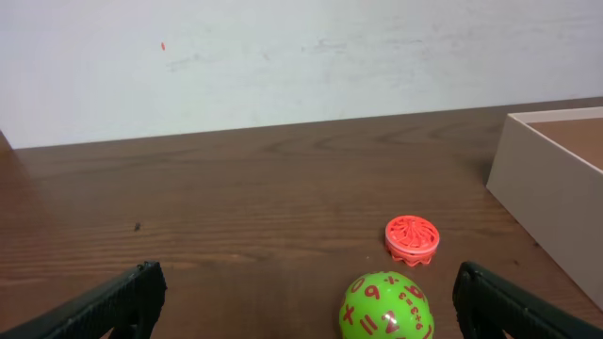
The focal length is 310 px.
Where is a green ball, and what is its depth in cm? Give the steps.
Position in the image: (383, 311)
Edges: (341, 305), (428, 305)
Apparent size = 428 - 341 = 87 px
Actual size ≈ 5.9 cm
Distance from the camera = focal length · actual size / apparent size = 310 · 5.9 / 87 = 21.0 cm
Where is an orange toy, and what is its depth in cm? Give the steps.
Position in the image: (411, 234)
Edges: (385, 229), (434, 249)
Apparent size = √((434 - 385)² + (249 - 229)²) = 53 px
Actual size ≈ 4.9 cm
Distance from the camera = focal length · actual size / apparent size = 310 · 4.9 / 53 = 28.7 cm
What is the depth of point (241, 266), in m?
0.32
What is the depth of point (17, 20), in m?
0.49
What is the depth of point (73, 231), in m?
0.38
